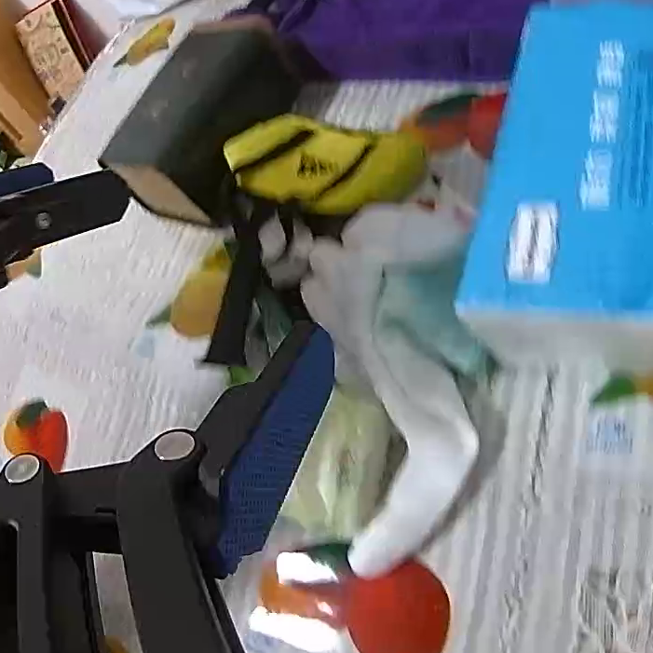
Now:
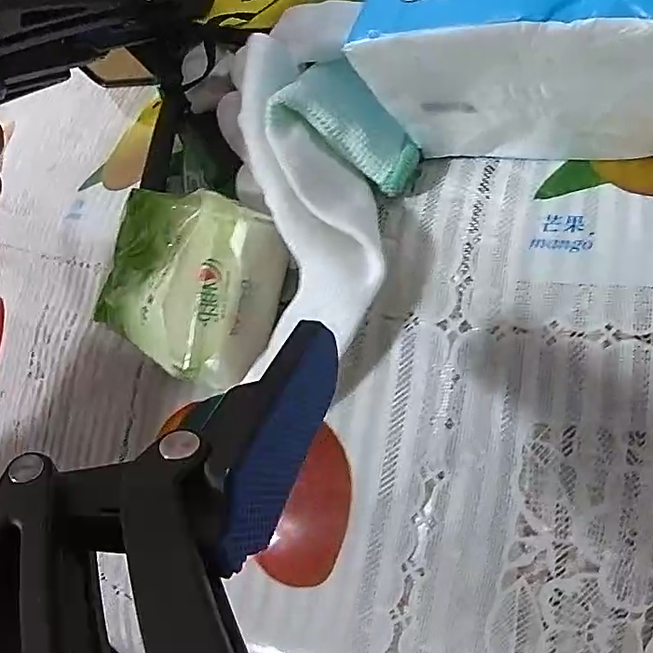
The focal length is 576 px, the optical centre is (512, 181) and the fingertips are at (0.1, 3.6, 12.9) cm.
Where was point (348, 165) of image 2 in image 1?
[438, 361]
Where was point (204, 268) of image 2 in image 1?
[344, 452]
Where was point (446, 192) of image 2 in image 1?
[519, 392]
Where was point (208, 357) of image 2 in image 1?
[340, 515]
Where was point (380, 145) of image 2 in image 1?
[460, 345]
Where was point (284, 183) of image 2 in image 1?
[392, 381]
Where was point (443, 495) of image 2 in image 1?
[523, 613]
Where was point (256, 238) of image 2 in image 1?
[370, 419]
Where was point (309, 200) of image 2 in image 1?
[413, 394]
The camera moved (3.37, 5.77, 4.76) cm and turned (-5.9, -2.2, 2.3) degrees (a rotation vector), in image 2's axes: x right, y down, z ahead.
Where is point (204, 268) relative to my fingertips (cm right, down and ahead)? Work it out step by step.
In image 1: (344, 452)
Lens distortion: noticeable, but triangulation still works here
Without the rotation = (344, 452) rotated by (5.9, 2.2, -2.3) degrees = (383, 386)
Shift in x = 383 - 204 = 179 px
Pixels from centre = 383 - 512 = -129 px
Depth = (focal length · move right - pixels from centre · move ahead) / shift = (576 · 3.37 - (-129) · 4.76) / 179 = (1941.12 - (-614.04)) / 179 = 2555.16 / 179 = 14.3 cm
Right of the camera ≈ -8.6 cm
Down from the camera ≈ 2.4 cm
Offset = (right, down, depth) - fingertips = (-8.6, 2.4, 14.3) - (0.1, 3.6, 12.9) = (-8.7, -1.2, 1.4) cm
Is that point where the fingertips would close? no
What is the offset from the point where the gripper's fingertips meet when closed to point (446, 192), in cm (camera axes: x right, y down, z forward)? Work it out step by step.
In image 1: (519, 392)
Lens distortion: too large to triangulate
Estimated depth ≈ 17.4 cm
Right of the camera = (x - centre x) · depth / focal length = (446 - 512) · 17.4 / 576 = -2.0 cm
Down from the camera = (y - centre y) · depth / focal length = (192 - 181) · 17.4 / 576 = 0.3 cm
Offset = (right, down, depth) - fingertips = (-2.0, 0.3, 17.4) - (0.1, 3.6, 12.9) = (-2.1, -3.3, 4.5) cm
Is that point where the fingertips would close? no
